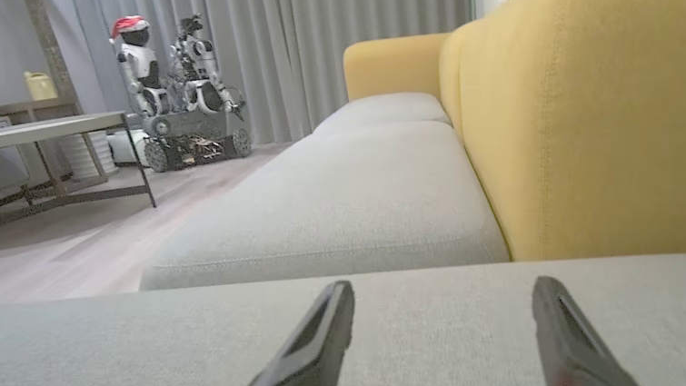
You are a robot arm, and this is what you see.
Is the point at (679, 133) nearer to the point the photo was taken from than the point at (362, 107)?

Yes

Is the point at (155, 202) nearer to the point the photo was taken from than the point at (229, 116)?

Yes

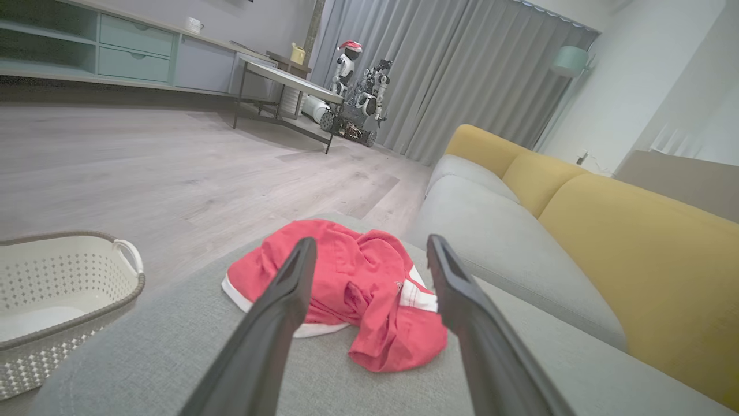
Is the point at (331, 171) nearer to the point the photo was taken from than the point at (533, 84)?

Yes

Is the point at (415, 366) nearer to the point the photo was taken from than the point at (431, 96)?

Yes

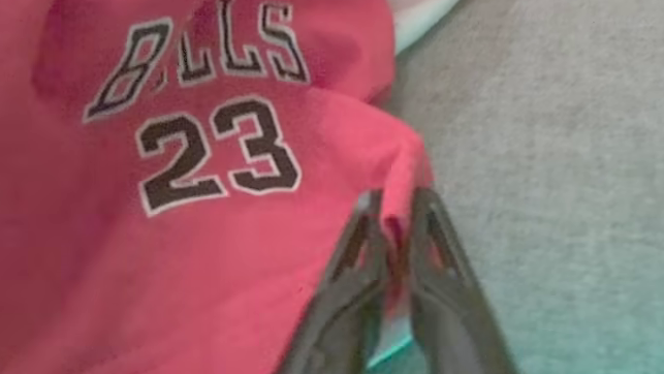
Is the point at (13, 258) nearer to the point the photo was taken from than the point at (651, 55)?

Yes

